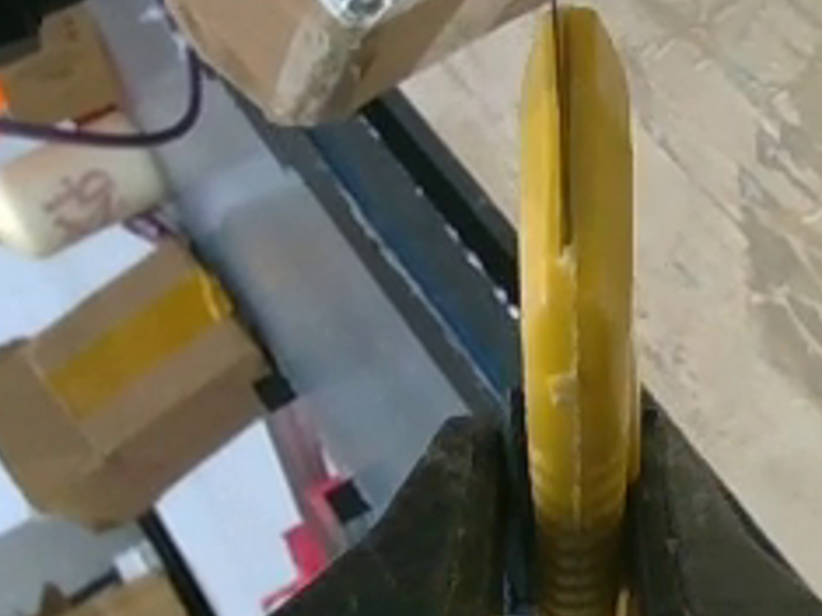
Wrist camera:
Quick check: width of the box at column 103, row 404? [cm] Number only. 18.6
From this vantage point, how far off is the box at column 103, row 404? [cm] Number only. 97.0
